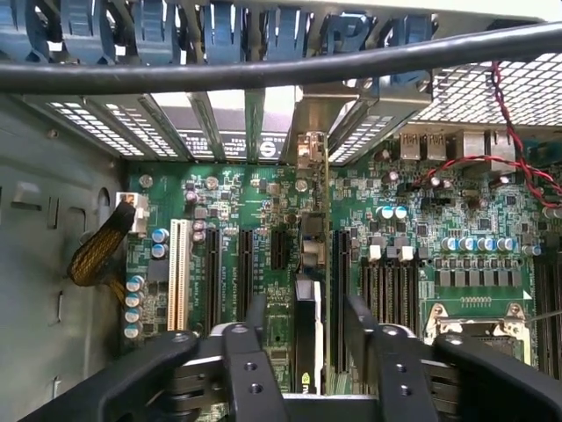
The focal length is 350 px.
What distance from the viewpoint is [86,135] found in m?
0.163

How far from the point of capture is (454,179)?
239 millimetres

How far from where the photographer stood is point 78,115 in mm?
137

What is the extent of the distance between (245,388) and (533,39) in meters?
0.108

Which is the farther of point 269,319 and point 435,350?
point 269,319

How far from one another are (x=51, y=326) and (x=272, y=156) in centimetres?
14.7

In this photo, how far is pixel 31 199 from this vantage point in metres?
0.135

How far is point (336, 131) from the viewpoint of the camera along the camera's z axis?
160mm

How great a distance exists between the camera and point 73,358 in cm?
17.0

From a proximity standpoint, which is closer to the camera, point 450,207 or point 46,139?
point 46,139

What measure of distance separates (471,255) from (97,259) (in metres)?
0.228

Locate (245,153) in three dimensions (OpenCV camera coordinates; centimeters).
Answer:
(-2.1, -3.7, 20.8)

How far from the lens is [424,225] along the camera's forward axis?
23.4 cm

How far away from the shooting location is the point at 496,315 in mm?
233

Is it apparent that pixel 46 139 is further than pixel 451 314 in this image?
No

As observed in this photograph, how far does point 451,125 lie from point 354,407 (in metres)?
0.181

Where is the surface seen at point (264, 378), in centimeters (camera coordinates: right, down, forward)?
(-0.4, 3.9, 8.2)

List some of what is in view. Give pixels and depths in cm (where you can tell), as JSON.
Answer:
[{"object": "gpu", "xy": [309, 330], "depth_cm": 14.3}, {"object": "black cable", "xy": [262, 70]}, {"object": "green motherboard", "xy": [421, 221], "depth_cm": 23.4}]
